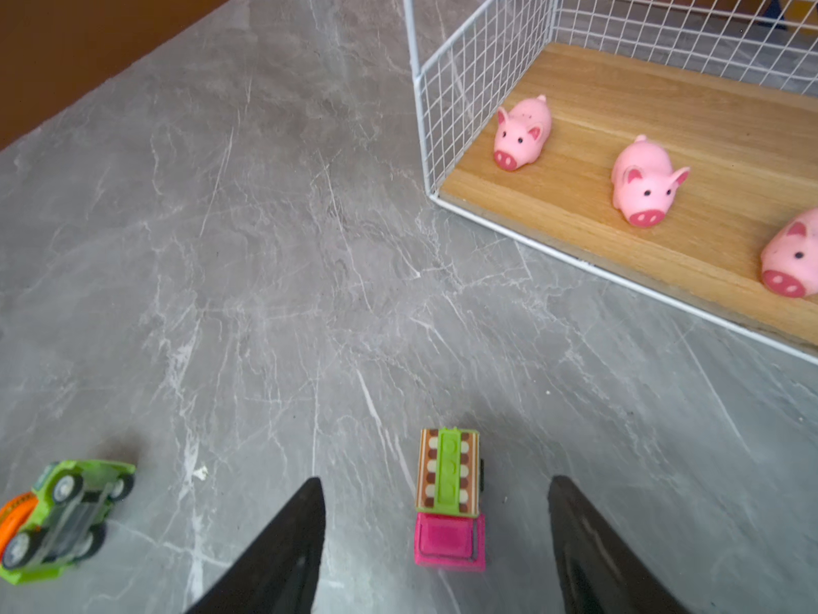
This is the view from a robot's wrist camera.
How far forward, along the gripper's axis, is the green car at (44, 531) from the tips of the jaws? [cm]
3.1cm
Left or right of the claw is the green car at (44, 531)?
Left
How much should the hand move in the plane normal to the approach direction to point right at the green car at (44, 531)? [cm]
Left: 16.9cm and down: 6.6cm
